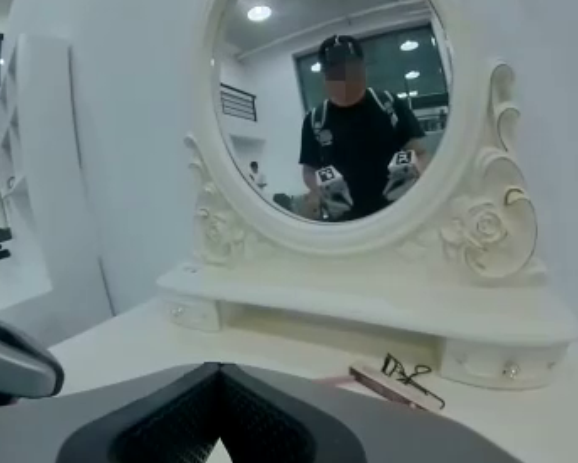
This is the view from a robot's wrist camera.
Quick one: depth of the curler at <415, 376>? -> About 327 millimetres
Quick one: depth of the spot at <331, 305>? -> About 381 millimetres
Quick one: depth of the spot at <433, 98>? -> About 373 millimetres
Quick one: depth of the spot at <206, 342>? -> About 443 millimetres
